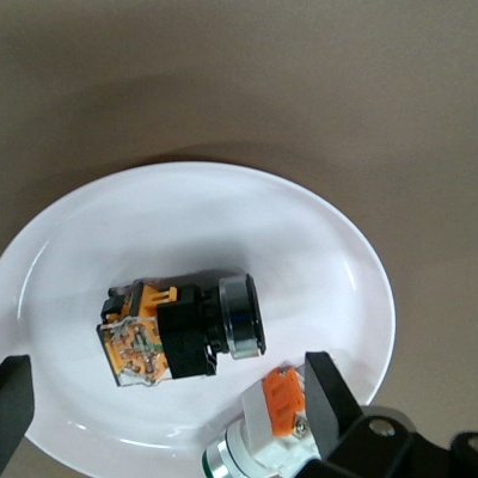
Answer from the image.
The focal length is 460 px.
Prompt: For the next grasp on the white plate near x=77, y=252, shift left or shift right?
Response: The white plate near x=77, y=252? left.

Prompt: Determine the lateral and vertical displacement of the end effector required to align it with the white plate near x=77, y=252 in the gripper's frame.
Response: It's 0.042 m to the left and 0.029 m up in the gripper's frame.

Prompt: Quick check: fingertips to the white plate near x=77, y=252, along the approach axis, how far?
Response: 0.043 m along the approach axis.

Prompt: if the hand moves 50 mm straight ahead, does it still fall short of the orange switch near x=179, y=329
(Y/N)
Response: N

